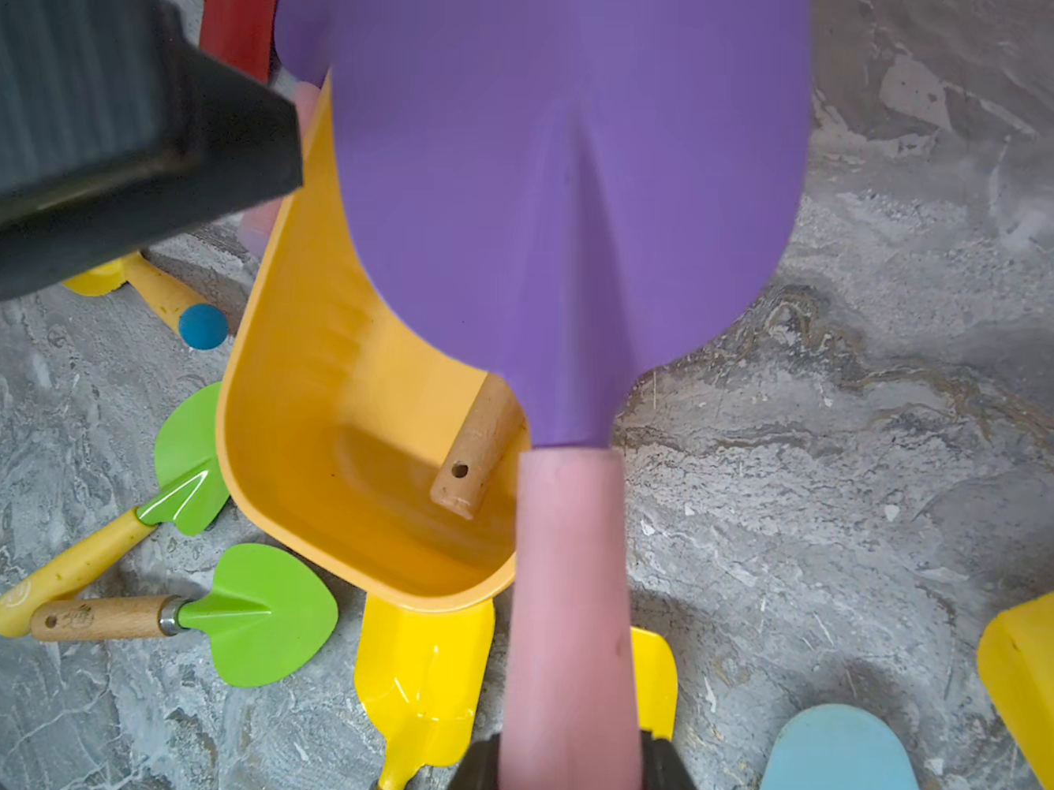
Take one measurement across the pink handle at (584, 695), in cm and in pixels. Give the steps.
Physical size ≈ 1.8 cm
Endpoints: (505, 694), (634, 697)
Apparent size = √((634 − 505)² + (697 − 694)²) = 129 px
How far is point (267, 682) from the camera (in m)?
0.280
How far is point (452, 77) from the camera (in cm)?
8.2
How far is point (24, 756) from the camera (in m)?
0.346
